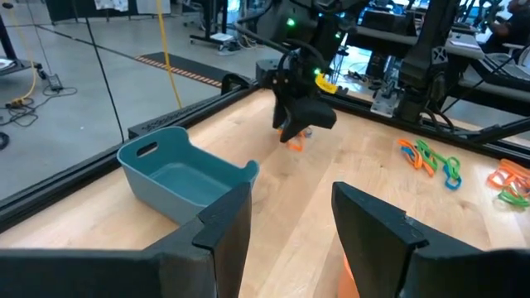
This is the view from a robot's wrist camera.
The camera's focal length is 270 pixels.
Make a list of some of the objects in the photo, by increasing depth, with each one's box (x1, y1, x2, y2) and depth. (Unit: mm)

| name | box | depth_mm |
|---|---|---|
| teal plastic bin | [118, 127, 259, 224] | 367 |
| green carabiner | [498, 186, 530, 208] | 436 |
| blue carabiner | [443, 164, 462, 190] | 448 |
| orange carabiner | [398, 139, 423, 170] | 483 |
| orange carabiner | [487, 168, 516, 190] | 488 |
| green carabiner | [446, 156, 460, 180] | 499 |
| green carabiner | [417, 139, 438, 172] | 506 |

